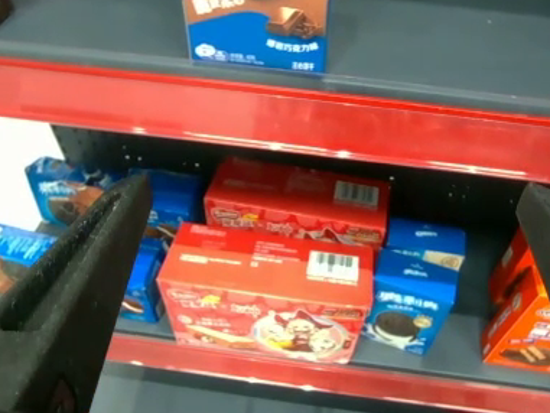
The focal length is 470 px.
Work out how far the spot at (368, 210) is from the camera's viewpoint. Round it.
Approx. 58 cm

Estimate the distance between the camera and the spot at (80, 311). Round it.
Approx. 9 cm

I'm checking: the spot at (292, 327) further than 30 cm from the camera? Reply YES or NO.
YES

